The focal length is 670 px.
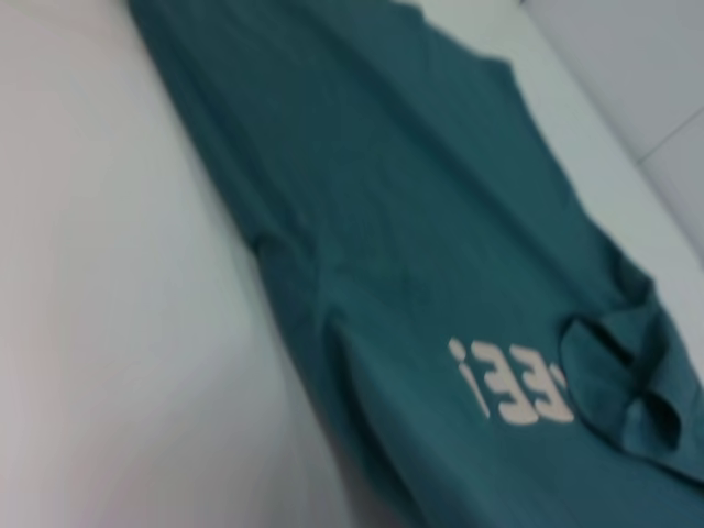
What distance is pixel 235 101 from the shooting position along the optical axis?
40.8 cm

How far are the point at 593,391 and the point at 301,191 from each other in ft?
0.815

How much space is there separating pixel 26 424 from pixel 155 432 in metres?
0.044

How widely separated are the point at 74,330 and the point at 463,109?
508 millimetres

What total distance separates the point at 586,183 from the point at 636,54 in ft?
1.236

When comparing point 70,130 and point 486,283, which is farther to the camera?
point 486,283

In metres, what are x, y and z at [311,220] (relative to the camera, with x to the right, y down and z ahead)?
(-0.019, -0.027, 0.376)

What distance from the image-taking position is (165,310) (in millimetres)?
281

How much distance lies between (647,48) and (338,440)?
96.4 centimetres

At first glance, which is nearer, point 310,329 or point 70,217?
point 70,217

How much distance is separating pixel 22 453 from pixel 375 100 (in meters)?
0.403

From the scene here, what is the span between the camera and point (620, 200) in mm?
842

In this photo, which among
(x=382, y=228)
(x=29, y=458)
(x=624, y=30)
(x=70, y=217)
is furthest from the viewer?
(x=624, y=30)

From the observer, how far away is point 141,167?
1.068 ft

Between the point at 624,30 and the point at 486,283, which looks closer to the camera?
the point at 486,283

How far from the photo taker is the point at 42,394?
0.227 metres

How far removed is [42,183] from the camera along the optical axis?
0.923 feet

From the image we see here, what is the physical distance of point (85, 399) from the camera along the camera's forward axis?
0.774 ft

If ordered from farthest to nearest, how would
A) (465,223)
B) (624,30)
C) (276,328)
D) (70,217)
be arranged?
1. (624,30)
2. (465,223)
3. (276,328)
4. (70,217)

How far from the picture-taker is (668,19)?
3.331ft

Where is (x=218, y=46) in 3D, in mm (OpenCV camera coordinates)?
(-82, -144, 437)

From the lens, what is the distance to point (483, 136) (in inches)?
25.84

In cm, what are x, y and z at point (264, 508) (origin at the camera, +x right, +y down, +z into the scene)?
(-3.0, 9.1, 25.4)
